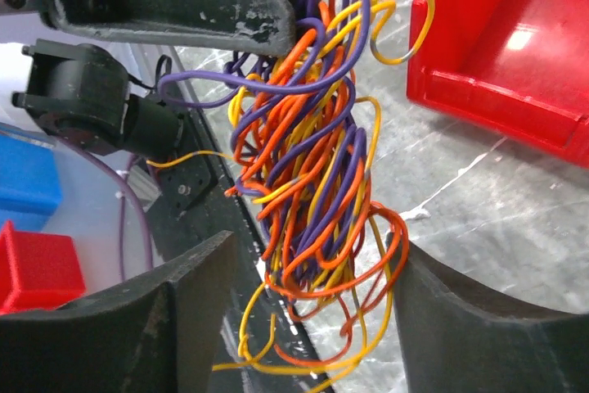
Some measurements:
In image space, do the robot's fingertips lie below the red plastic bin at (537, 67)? yes
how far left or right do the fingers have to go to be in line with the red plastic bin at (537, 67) right: 14.9 centimeters
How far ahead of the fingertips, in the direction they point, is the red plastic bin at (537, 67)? approx. 13.7 centimeters
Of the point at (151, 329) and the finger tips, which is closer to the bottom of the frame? the point at (151, 329)
